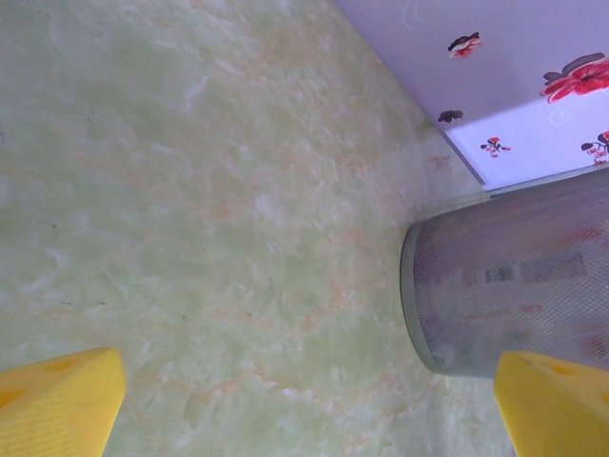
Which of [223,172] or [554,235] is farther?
[554,235]

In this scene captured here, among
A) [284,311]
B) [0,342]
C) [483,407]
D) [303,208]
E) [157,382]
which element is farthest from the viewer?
[483,407]

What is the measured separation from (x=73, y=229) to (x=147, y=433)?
11.9cm

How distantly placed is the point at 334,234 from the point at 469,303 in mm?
172

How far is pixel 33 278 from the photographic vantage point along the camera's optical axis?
7.10 inches

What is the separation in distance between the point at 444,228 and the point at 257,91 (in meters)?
0.265

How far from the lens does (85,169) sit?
0.681 ft

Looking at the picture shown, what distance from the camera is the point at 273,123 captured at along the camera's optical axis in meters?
0.333

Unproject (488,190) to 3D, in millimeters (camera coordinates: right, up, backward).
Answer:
(431, 87, -871)

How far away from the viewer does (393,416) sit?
0.389m

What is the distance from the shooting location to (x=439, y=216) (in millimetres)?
471

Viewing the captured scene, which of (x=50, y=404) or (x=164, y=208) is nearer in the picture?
(x=50, y=404)

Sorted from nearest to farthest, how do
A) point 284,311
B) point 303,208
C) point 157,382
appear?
point 157,382, point 284,311, point 303,208

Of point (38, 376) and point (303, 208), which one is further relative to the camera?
point (303, 208)

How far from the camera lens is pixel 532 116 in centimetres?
64.0

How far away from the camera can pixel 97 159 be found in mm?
213

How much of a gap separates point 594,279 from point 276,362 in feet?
0.929

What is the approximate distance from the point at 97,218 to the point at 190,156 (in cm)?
7.9

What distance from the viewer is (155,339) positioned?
0.720ft

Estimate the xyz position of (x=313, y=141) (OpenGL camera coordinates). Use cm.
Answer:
(0.9, 8.7, -37.4)

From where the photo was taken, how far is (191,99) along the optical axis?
271 millimetres

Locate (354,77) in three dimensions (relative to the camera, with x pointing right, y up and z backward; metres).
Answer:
(0.062, 0.187, -0.463)

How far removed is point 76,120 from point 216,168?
94 mm
